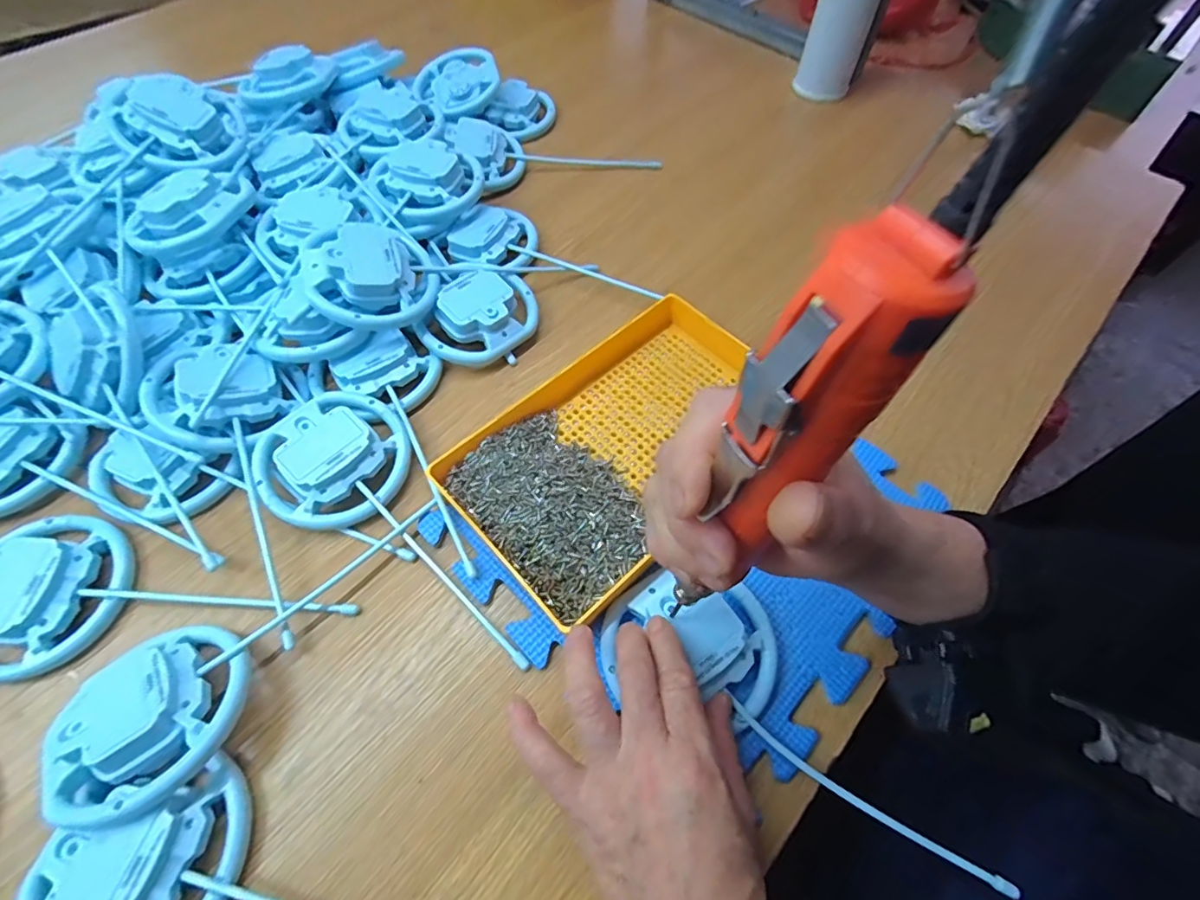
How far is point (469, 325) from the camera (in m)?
0.432
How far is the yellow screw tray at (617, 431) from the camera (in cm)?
39.2
